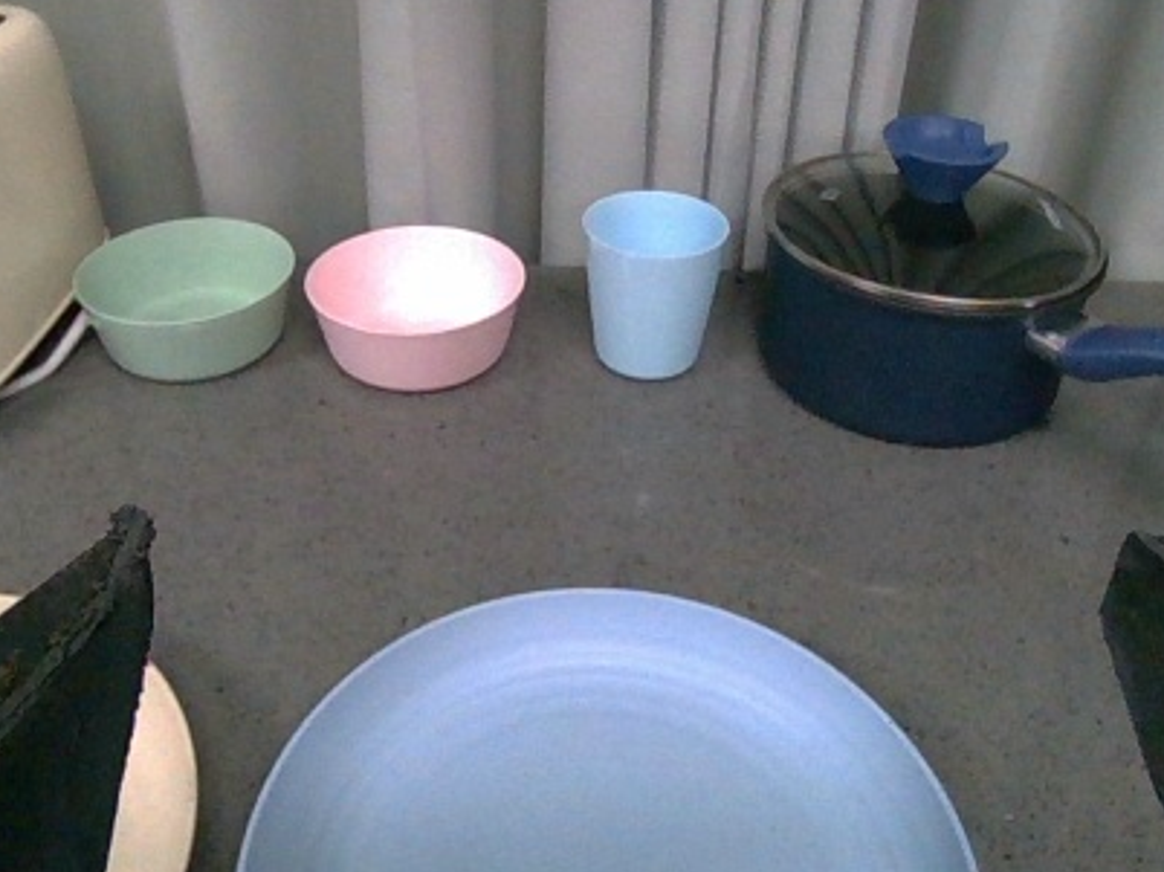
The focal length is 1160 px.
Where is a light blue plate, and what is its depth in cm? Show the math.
Pixel: (615, 803)
Opposite edges: (264, 787), (942, 787)
Size in the image = 942 - 264 = 678 px
True size ~ 21.7 cm
Distance = focal length * true size / size in the image = 1160 * 21.7 / 678 = 37.1 cm
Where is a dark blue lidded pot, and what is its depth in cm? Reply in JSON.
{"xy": [930, 294], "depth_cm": 52.6}
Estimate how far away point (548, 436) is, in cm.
57.2
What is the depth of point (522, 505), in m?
0.527
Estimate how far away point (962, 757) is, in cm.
41.1
